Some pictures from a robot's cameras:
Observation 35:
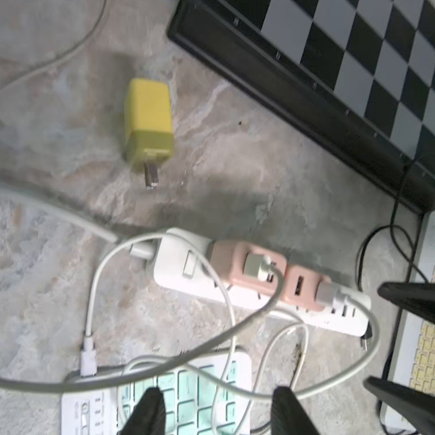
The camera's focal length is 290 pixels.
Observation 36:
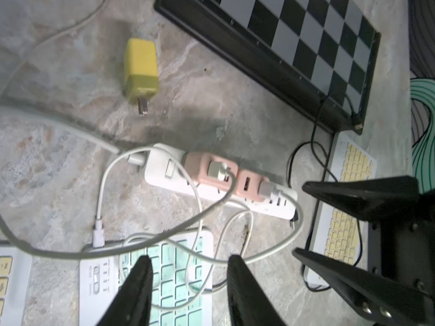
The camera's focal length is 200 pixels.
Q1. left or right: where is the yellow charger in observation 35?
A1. left

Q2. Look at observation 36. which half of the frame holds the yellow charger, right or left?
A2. left

